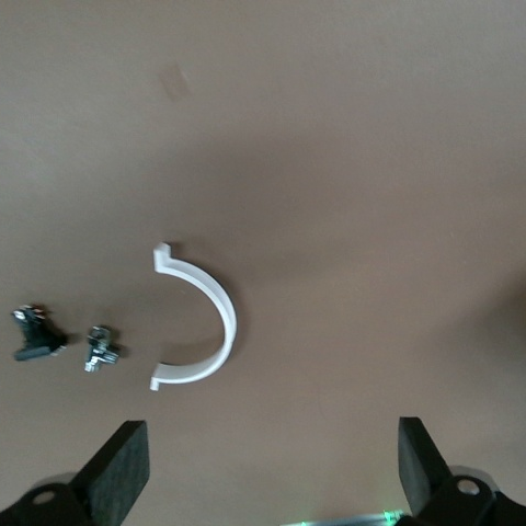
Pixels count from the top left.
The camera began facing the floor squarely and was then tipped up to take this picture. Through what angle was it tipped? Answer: 26°
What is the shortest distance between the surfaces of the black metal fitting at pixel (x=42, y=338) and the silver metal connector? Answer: 3 centimeters
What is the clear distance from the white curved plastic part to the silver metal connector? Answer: 5 centimeters
